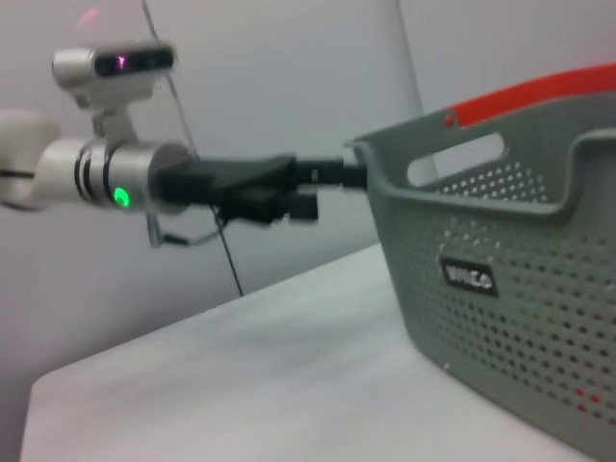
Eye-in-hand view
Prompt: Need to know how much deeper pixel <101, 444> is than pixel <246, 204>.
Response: roughly 3.6 inches

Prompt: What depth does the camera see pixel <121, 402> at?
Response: roughly 23.4 inches

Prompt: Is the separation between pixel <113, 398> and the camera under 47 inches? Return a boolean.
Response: true

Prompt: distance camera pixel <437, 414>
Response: roughly 16.7 inches

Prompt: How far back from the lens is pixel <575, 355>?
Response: roughly 12.4 inches

